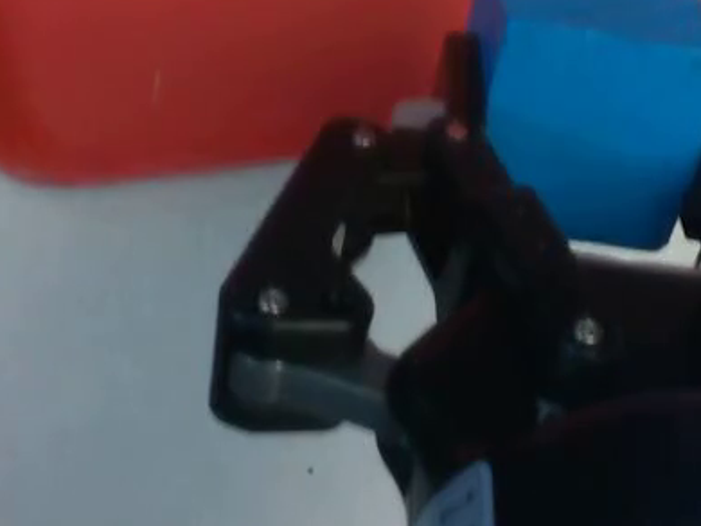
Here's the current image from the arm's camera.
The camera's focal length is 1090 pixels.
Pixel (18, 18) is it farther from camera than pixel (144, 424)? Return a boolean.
False
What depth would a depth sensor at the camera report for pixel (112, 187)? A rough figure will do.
I'd say 40 centimetres.
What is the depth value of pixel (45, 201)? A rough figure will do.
40 centimetres.
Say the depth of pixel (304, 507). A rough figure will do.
Somewhere near 45 centimetres.
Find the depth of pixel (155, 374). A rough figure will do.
Roughly 42 centimetres from the viewpoint.
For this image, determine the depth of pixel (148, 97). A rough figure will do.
I'd estimate 38 centimetres.
